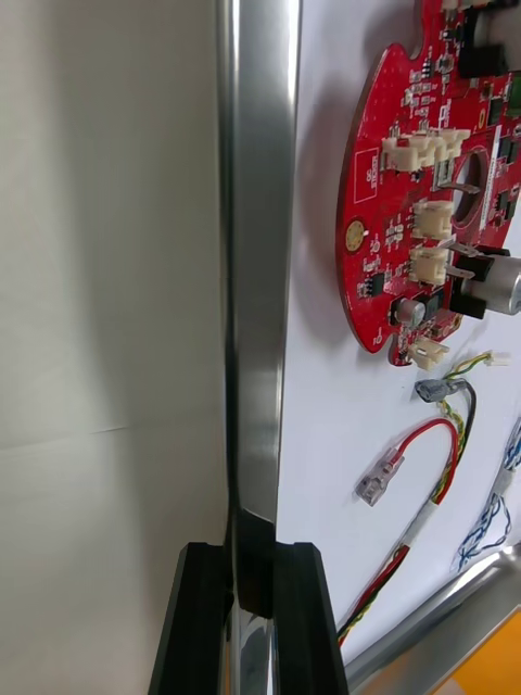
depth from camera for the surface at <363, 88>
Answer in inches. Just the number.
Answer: 4.5
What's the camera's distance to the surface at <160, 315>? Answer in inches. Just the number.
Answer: 4.5
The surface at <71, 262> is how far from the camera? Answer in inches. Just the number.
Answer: 3.9
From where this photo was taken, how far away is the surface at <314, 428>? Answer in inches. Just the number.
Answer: 6.4
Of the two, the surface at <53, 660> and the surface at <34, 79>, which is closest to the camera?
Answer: surface at <34, 79>
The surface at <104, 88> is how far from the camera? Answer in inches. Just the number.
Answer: 3.5
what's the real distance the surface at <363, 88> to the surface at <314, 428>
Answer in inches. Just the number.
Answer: 4.4
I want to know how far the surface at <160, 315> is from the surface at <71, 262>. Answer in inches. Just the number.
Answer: 1.0
